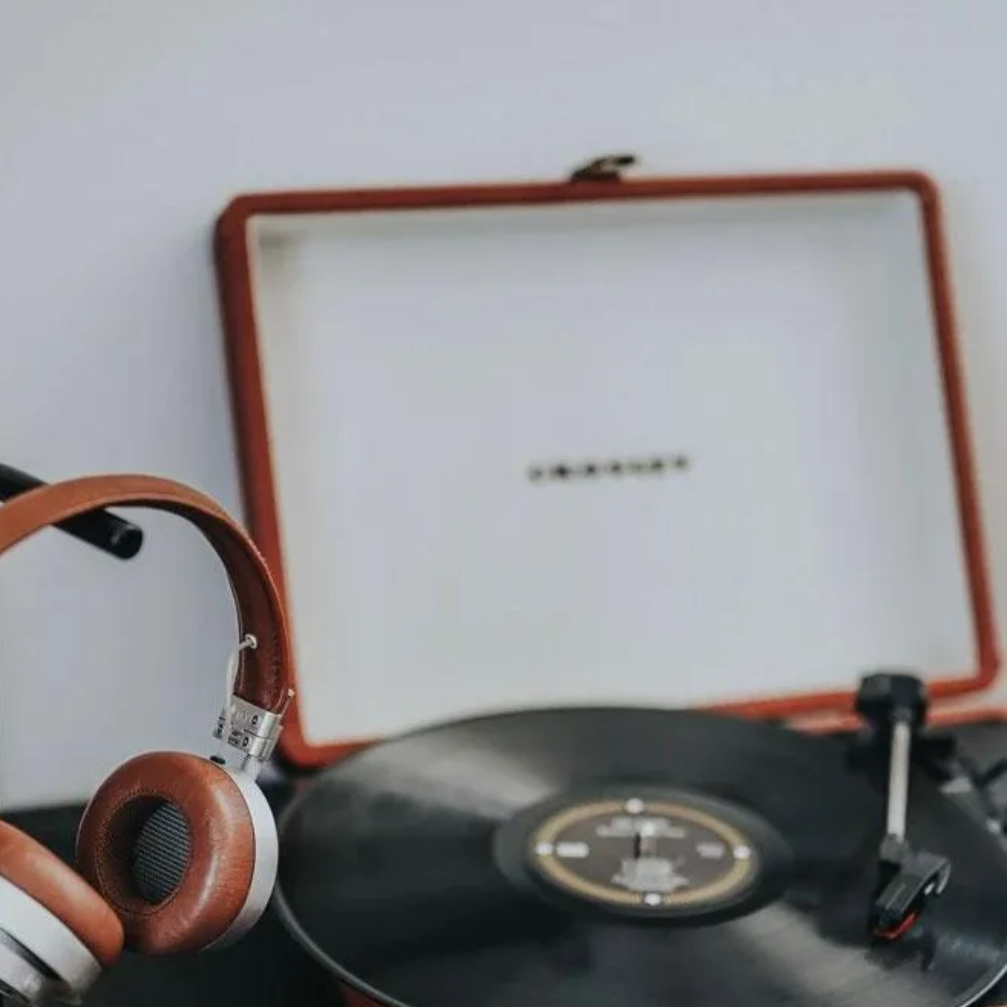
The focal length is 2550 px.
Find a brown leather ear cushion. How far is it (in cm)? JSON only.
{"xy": [204, 862], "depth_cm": 90.9}
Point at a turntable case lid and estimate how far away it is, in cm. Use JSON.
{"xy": [603, 446], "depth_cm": 130.7}
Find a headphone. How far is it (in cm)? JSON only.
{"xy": [135, 820], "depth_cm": 93.9}
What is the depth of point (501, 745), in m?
1.193
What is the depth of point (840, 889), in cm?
106.7
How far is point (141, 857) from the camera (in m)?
0.937
